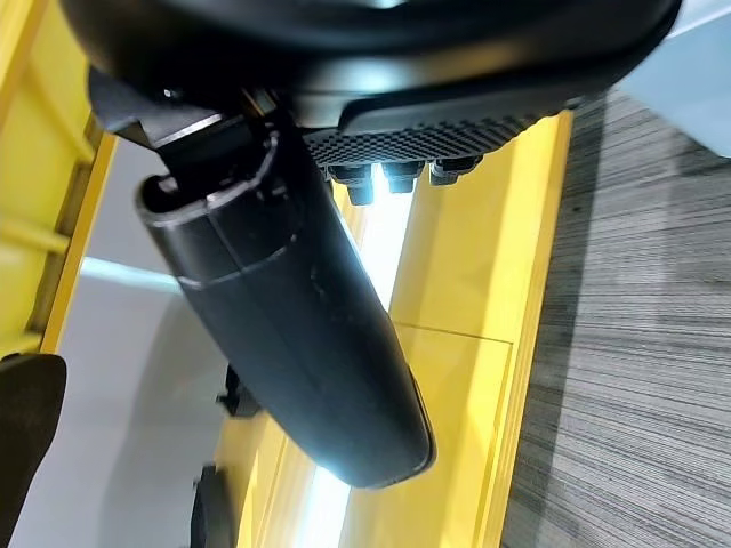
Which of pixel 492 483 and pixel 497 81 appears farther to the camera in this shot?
pixel 492 483

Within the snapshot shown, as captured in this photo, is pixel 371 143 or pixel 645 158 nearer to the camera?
pixel 371 143

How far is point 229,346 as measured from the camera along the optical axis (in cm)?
6.9

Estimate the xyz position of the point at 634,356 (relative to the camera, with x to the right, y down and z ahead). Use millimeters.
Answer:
(512, 138, 651)

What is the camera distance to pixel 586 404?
70.1 centimetres

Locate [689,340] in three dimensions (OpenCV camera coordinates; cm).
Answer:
(55.3, 9.7, 58.2)

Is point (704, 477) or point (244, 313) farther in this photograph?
point (704, 477)

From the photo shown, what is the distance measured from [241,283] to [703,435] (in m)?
0.778

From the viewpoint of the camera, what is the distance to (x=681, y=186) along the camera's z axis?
0.636 metres

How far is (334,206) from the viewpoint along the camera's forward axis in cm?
6.8

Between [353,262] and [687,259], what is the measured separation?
0.783 m

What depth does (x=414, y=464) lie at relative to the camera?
0.319ft

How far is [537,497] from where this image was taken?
2.401ft

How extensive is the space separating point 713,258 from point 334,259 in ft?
2.556

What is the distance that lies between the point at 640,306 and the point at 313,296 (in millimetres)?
801

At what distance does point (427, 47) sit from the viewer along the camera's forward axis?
4.8 cm

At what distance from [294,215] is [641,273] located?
2.690 ft

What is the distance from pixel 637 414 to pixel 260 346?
79.4 centimetres

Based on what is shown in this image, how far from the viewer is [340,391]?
7.7cm

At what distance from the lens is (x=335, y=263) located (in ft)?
0.220

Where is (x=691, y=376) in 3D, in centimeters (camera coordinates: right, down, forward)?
(54.6, 15.5, 57.0)

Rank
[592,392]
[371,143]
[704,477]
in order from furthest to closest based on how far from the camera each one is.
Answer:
[592,392] > [704,477] > [371,143]

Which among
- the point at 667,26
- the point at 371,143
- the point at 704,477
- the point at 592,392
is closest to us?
the point at 667,26
